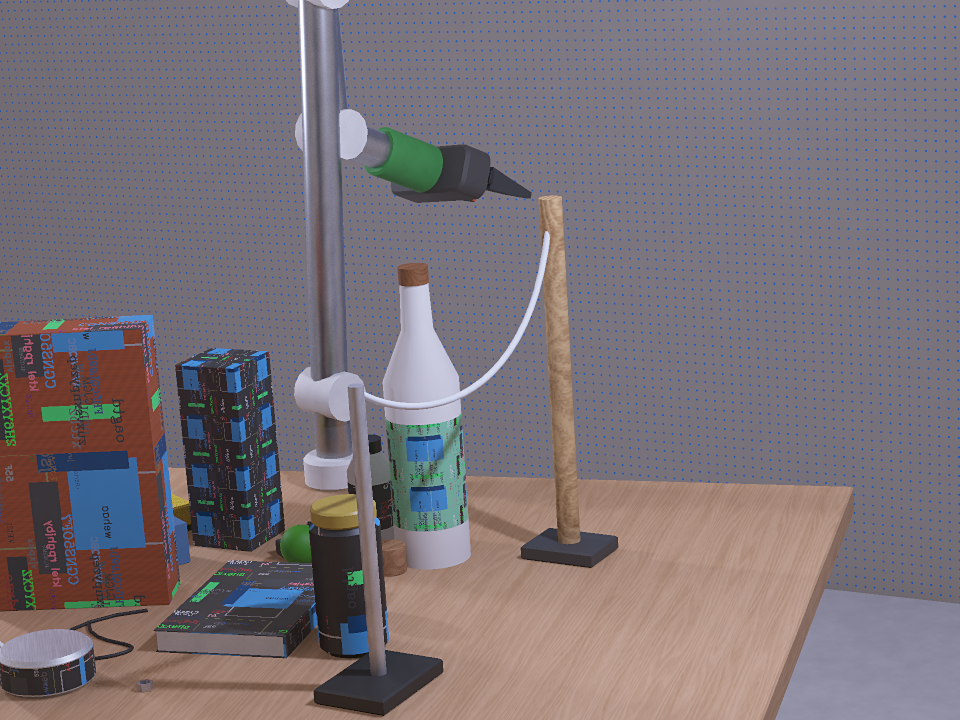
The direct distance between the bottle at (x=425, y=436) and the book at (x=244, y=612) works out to 0.26 meters.
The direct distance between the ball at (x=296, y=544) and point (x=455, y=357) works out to 2.58 meters.
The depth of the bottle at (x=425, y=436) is 2.15 meters.
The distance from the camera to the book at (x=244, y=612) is 2.04 meters.
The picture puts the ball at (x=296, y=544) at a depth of 2.19 meters.
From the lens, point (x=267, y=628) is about 1.99 meters away.
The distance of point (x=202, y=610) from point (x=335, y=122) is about 0.60 meters.
